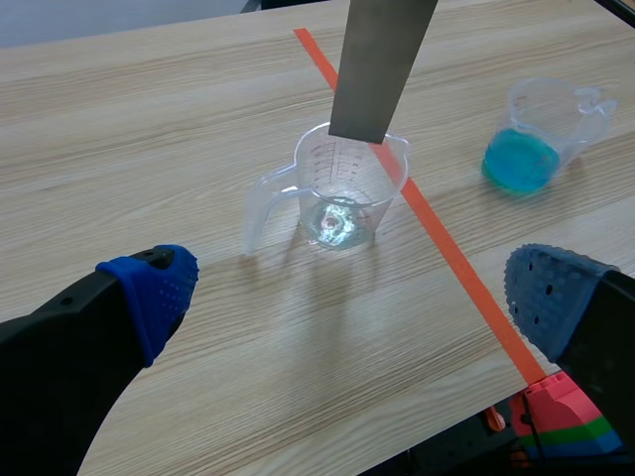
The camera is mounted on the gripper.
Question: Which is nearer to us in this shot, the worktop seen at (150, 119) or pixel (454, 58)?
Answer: worktop seen at (150, 119)

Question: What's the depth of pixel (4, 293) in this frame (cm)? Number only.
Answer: 33.5

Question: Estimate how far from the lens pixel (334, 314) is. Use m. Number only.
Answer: 0.346

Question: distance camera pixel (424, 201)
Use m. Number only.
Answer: 0.417

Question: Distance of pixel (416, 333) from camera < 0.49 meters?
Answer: Yes

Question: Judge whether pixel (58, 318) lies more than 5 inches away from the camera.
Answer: No

